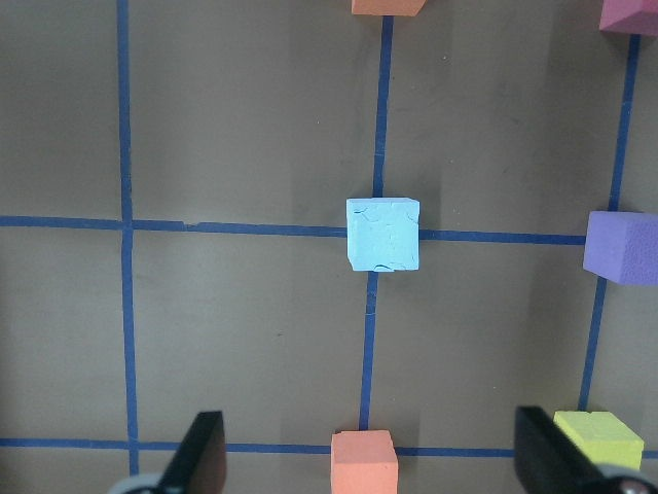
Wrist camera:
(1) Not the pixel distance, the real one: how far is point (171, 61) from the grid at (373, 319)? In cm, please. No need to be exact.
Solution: 32 centimeters
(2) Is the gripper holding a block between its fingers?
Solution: No, it's empty.
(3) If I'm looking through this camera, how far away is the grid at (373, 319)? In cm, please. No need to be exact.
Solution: 49 centimeters
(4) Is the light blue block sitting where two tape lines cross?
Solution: Yes, it is.
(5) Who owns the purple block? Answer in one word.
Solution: Unknown
